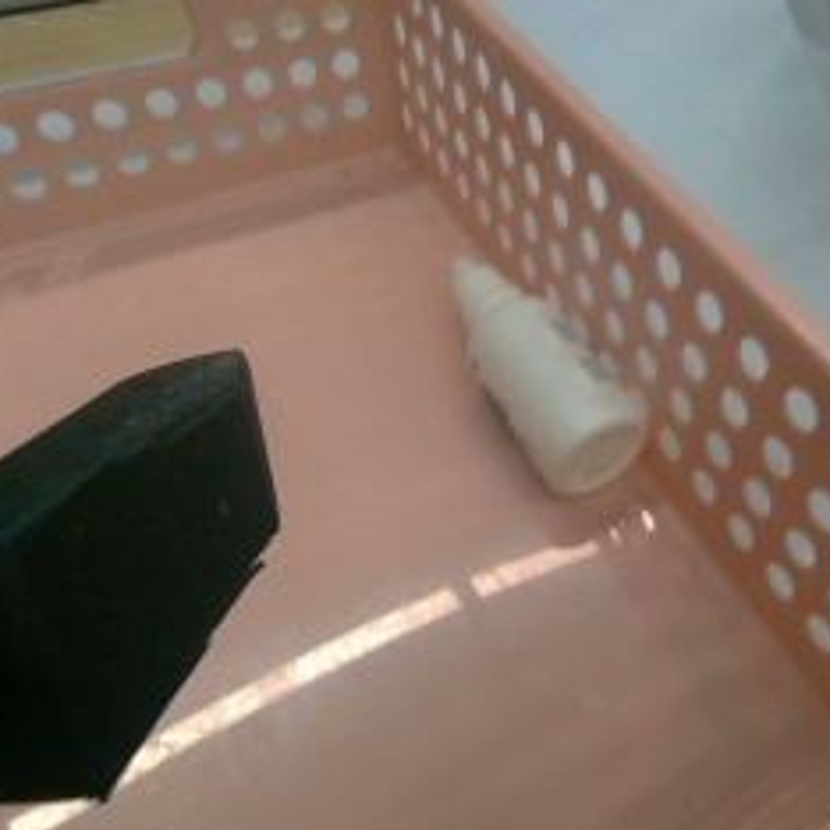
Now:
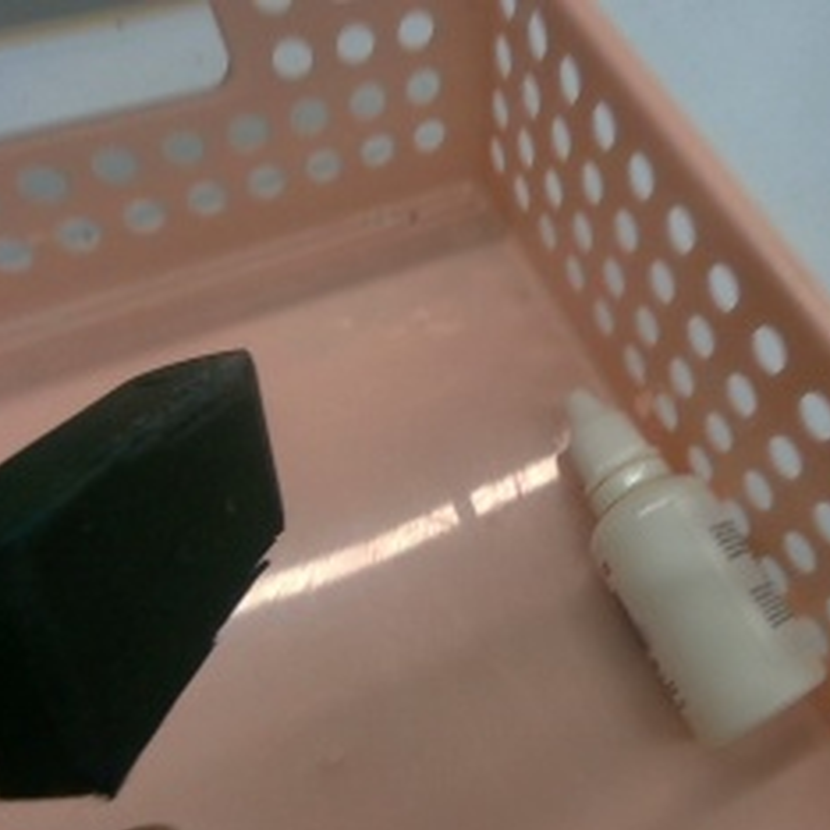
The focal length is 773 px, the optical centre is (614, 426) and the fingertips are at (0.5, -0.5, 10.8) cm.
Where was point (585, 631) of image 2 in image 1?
[470, 432]
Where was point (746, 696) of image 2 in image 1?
[573, 423]
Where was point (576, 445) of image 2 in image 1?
[455, 292]
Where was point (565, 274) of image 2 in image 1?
[476, 213]
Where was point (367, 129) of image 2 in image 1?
[304, 97]
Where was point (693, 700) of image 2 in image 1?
[533, 436]
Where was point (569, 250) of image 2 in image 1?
[477, 190]
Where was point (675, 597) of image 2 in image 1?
[518, 362]
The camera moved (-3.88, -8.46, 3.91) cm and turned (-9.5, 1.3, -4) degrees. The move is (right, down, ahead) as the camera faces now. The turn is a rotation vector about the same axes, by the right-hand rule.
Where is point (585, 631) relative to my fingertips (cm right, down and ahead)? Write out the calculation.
In image 1: (470, 432)
Lens distortion: small
With the camera's turn undone = (470, 432) rotated by (9.5, -1.3, 4) degrees = (454, 292)
Disparity in y = 292 - 631 = -339 px
Pixels from centre = 292 - 426 = -134 px
Depth = (focal length * move down - pixels from centre * move ahead) / disparity = (773 * (-8.46) - (-134) * 3.91) / (-339) = (-6539.58 - (-523.94)) / (-339) = -6015.64 / (-339) = 17.7 cm
Right of the camera = (x - centre x) * depth / focal length = (585 - 614) * 17.7 / 773 = -0.7 cm
Down from the camera = (y - centre y) * depth / focal length = (631 - 426) * 17.7 / 773 = 4.7 cm
Offset = (right, down, depth) - fingertips = (-0.7, 4.7, 17.7) - (0.5, -0.5, 10.8) = (-1.2, 5.2, 6.9) cm
If I closed now, would that point be between the fingertips? no
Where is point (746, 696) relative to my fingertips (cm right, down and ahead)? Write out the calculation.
In image 1: (573, 423)
Lens distortion: small
With the camera's turn undone = (573, 423) rotated by (9.5, -1.3, 4) degrees = (559, 290)
Disparity in y = 290 - 696 = -406 px
Pixels from centre = 290 - 426 = -136 px
Depth = (focal length * move down - pixels from centre * move ahead) / disparity = (773 * (-8.46) - (-136) * 3.91) / (-406) = (-6539.58 - (-531.76)) / (-406) = -6007.82 / (-406) = 14.8 cm
Right of the camera = (x - centre x) * depth / focal length = (746 - 614) * 14.8 / 773 = 2.5 cm
Down from the camera = (y - centre y) * depth / focal length = (696 - 426) * 14.8 / 773 = 5.2 cm
Offset = (right, down, depth) - fingertips = (2.5, 5.2, 14.8) - (0.5, -0.5, 10.8) = (2.0, 5.7, 4.0) cm
If I closed now, would that point be between the fingertips? no
